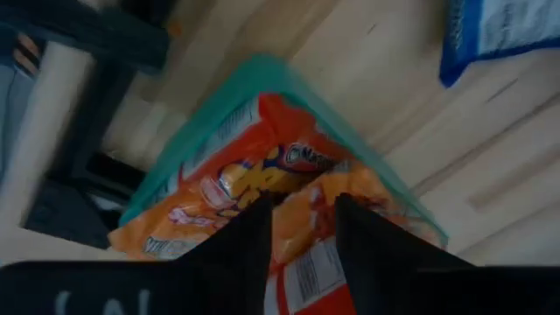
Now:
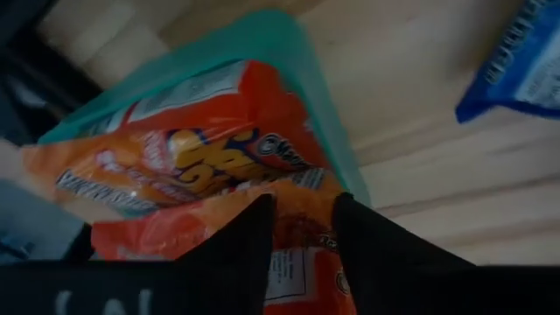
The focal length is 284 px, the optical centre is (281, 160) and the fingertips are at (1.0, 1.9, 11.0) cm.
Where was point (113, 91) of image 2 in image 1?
[155, 168]
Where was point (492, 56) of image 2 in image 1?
[449, 29]
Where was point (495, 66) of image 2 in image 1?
[452, 34]
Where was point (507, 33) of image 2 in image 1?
[452, 10]
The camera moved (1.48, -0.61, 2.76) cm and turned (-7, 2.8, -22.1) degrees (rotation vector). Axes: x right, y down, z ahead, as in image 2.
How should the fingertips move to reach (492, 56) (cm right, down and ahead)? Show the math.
Same point in image 1: (449, 29)
Lens distortion: small
Corrected for the turn = (449, 29) rotated by (7, -2.8, 22.1) degrees = (483, 64)
Disparity in x = 483 − 492 = -9 px, too small to triangulate
Estimated depth ≈ 11.8 cm
Right of the camera ≈ 8.9 cm
Down from the camera ≈ -4.4 cm
Offset = (right, down, depth) − fingertips = (8.9, -4.4, 11.8) − (1.0, 1.9, 11.0) = (7.9, -6.3, 0.8) cm
Between the fingers? no
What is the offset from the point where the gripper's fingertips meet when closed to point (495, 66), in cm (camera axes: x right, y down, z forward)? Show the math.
Same point in image 1: (452, 34)
Lens distortion: small
Corrected for the turn = (452, 34) rotated by (7, -2.8, 22.1) degrees = (483, 70)
Disparity in x = 483 − 495 = -12 px
Pixels from centre = 483 − 281 = 202 px
Depth = (focal length × move right − pixels from centre × move ahead) / disparity = (284 × 1.48 − 202 × 2.76) / (-12) = (420.32 − 557.52) / (-12) = -137.2 / (-12) = 11.4 cm
Right of the camera ≈ 8.7 cm
Down from the camera ≈ -3.9 cm
Offset = (right, down, depth) − fingertips = (8.7, -3.9, 11.4) − (1.0, 1.9, 11.0) = (7.7, -5.8, 0.4) cm
Between the fingers? no
